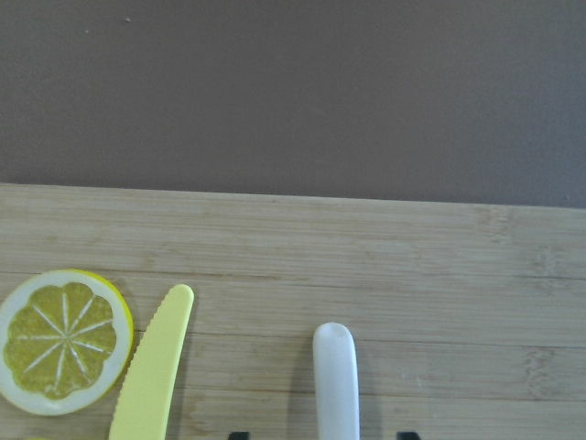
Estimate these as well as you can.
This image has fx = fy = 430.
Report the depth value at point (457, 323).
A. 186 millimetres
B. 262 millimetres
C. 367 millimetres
A. 186 millimetres
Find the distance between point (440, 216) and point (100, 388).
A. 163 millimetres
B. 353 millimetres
A. 163 millimetres
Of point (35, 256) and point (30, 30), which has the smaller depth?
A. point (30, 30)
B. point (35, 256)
B. point (35, 256)
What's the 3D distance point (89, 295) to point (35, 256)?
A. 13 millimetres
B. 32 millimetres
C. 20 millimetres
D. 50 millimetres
B. 32 millimetres
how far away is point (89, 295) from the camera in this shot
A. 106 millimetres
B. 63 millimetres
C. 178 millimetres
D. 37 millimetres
C. 178 millimetres
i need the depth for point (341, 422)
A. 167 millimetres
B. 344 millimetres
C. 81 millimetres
A. 167 millimetres
